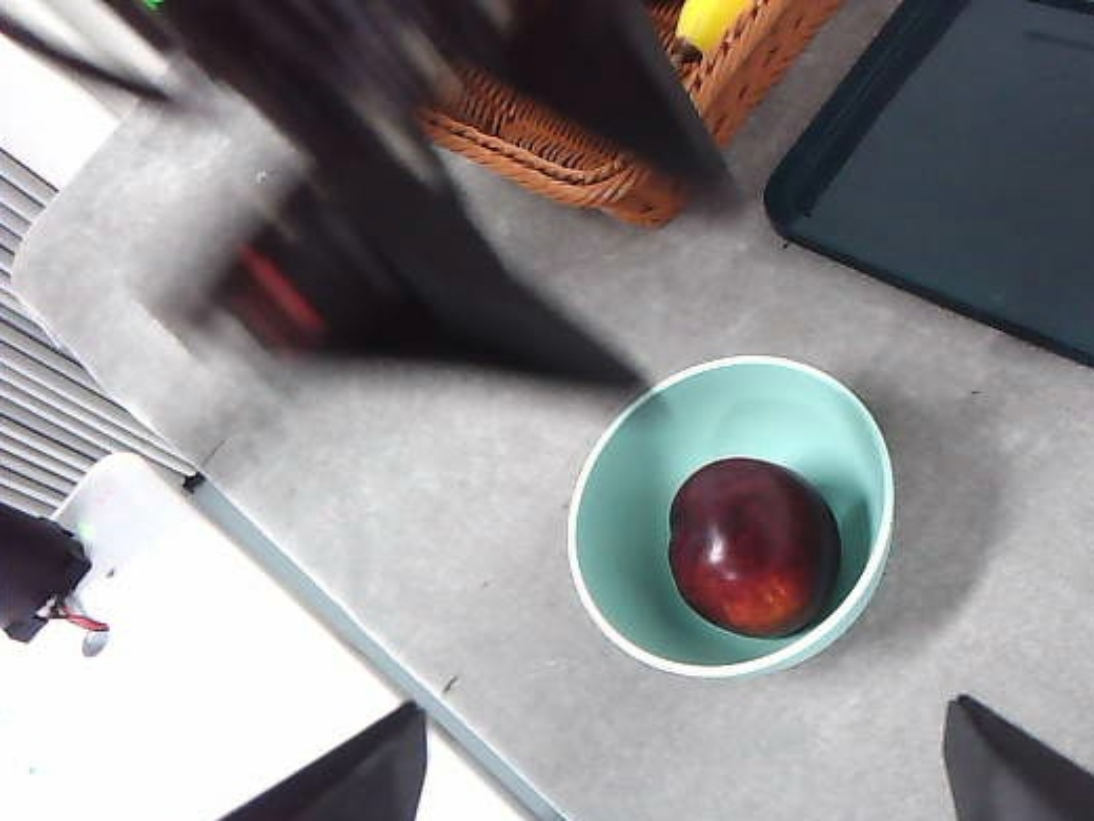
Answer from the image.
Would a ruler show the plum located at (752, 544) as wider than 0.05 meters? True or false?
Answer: True
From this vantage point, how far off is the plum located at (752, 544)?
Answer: 317 millimeters
